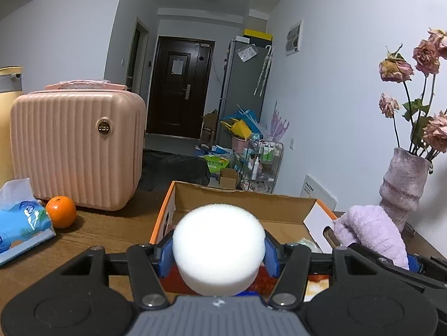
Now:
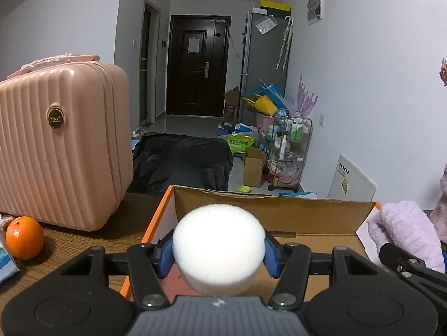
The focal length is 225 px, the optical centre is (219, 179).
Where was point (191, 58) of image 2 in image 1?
[174, 79]
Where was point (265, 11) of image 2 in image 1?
[247, 40]
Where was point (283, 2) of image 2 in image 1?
[265, 31]
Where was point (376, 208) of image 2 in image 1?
[317, 204]
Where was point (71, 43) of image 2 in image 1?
[65, 55]
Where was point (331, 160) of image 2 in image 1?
[298, 180]
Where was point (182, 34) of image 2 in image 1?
[167, 55]
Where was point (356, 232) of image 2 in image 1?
[304, 221]
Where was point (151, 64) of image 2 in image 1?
[135, 83]
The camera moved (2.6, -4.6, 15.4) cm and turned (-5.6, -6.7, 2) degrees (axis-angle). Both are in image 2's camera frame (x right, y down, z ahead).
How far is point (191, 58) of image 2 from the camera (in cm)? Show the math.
Same point in image 1: (174, 79)
Lens distortion: too large to triangulate
Estimated depth ≈ 393.8 cm
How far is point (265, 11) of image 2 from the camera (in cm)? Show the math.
Same point in image 1: (247, 40)
Lens distortion: too large to triangulate
Estimated depth ≈ 212.3 cm
